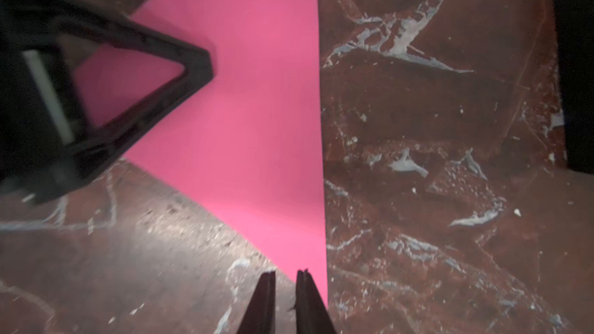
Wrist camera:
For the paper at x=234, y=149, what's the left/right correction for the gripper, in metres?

left 0.03

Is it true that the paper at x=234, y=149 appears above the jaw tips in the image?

yes

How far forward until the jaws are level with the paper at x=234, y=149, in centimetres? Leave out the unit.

7

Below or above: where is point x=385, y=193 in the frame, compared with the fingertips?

above

